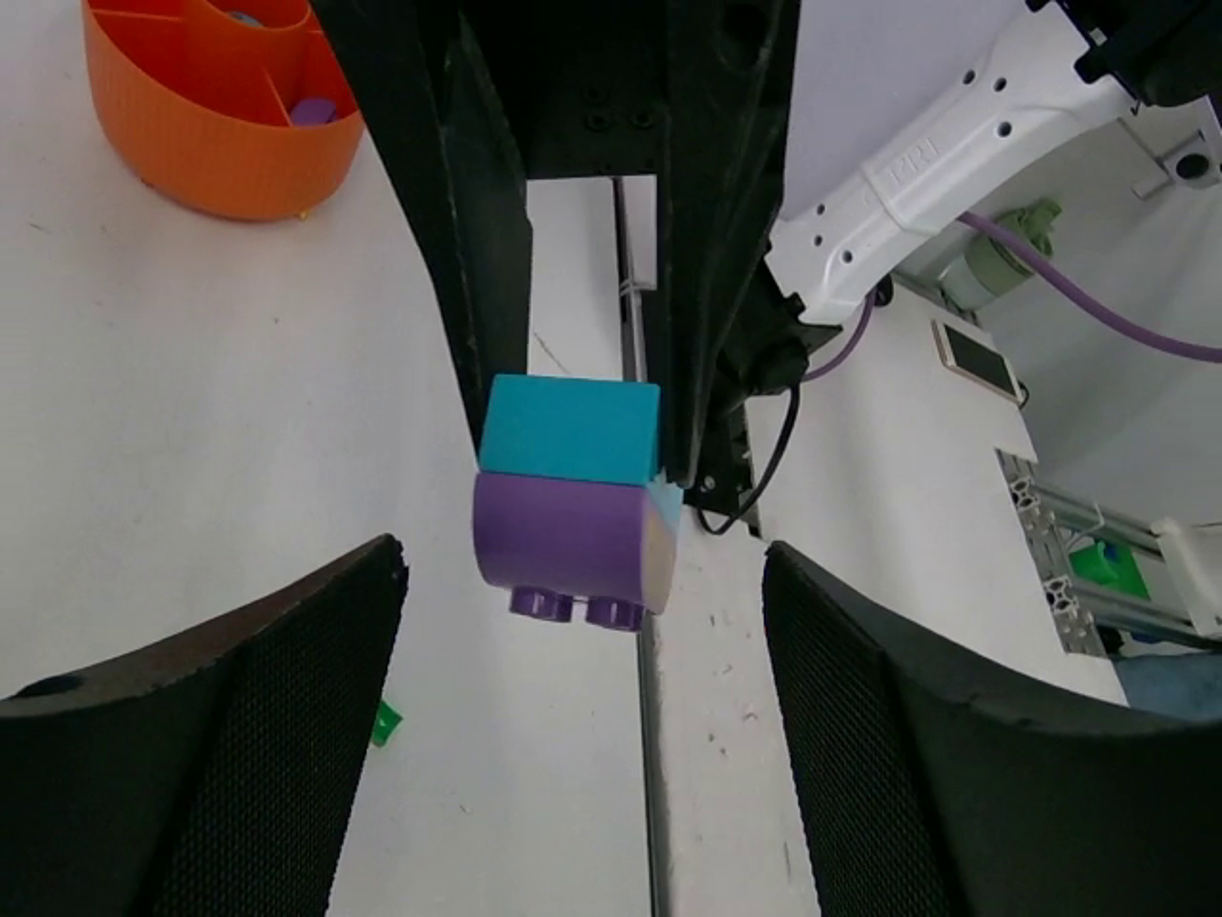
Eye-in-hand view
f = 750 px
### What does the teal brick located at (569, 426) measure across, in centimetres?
Probably around 1.8 centimetres.

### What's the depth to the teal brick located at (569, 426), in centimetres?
It's 13.4 centimetres away.

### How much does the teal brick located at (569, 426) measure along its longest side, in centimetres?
It measures roughly 3.2 centimetres.

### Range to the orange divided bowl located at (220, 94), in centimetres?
Estimated at 41.2 centimetres.

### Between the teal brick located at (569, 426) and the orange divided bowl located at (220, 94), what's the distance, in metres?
Straight line: 0.401 metres.

